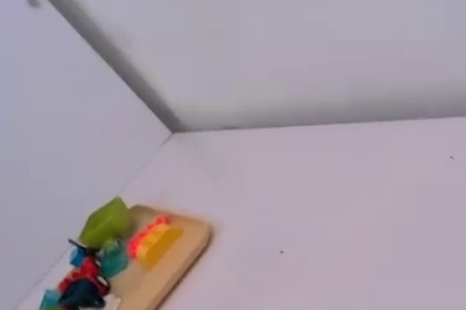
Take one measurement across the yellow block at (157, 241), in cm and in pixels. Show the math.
Real span ~ 5.9 cm
Endpoints: (139, 260), (174, 226)
Span in the image = sqrt((174 - 139)**2 + (260 - 226)**2) = 49 px
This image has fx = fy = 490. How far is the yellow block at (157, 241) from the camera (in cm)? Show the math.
Distance from the camera = focal length * real span / span in the image = 490 * 5.9 / 49 = 59.0 cm
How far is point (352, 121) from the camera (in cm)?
58.3
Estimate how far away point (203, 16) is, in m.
0.604
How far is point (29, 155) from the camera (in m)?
0.766
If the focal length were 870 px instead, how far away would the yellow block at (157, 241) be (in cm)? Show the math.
Distance from the camera = focal length * real span / span in the image = 870 * 5.9 / 49 = 104.8 cm
